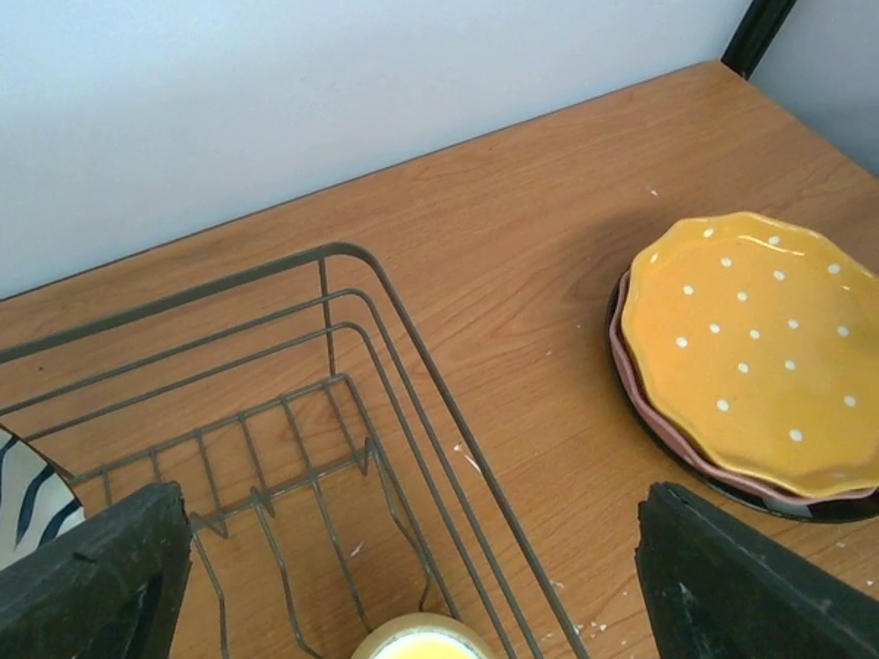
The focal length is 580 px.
Query: Is a leftward sweep from the image centre the one that risks meeting the striped plate near (x=8, y=501)?
Result: Yes
Query: Seen through the back of a slide of this image, which side holds the striped plate near (x=8, y=501), left or right?
Result: Right
Query: Suppose you trimmed away the right half of the picture. Would most of the orange-yellow scalloped plate near (x=750, y=318) remain?
Result: No
